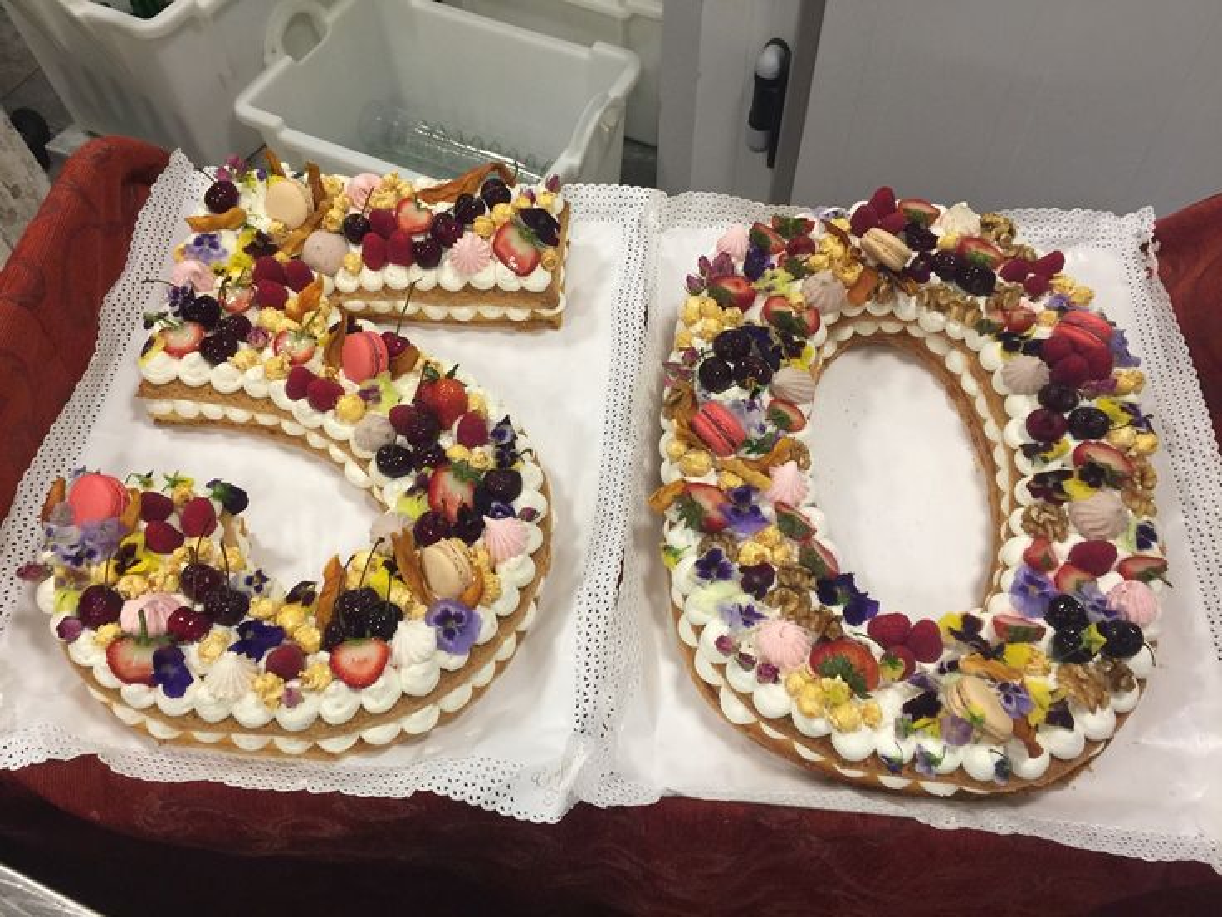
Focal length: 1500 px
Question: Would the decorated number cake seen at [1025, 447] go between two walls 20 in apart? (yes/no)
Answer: Yes.

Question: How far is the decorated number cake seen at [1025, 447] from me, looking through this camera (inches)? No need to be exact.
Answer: Approx. 38 in.

